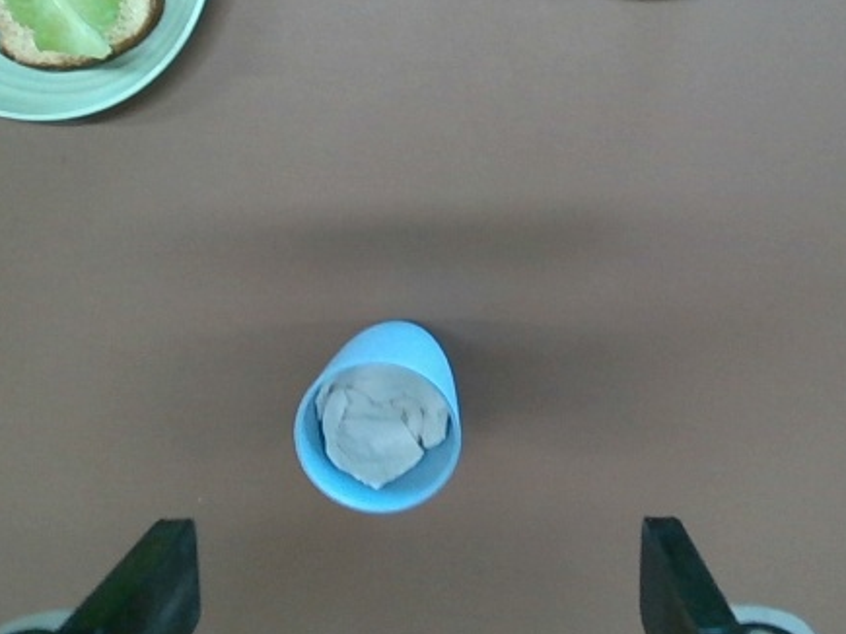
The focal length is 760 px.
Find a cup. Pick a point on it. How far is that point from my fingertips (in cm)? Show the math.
Where the fingertips would meet: pixel (421, 534), depth ≈ 16.4 cm
Cup: pixel (395, 343), depth ≈ 38.8 cm
Forward = object depth - fingertip depth = 38.8 - 16.4 = 22.4 cm
Right of the fingertips ≈ -2.7 cm
Down from the fingertips ≈ -1.4 cm
Distance = √(forward² + right² + down²) = √(22.4² + (-2.7)² + (-1.4)²) = 22.6 cm
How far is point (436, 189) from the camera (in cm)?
43.4
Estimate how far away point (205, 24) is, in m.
0.416
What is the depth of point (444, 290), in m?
0.447
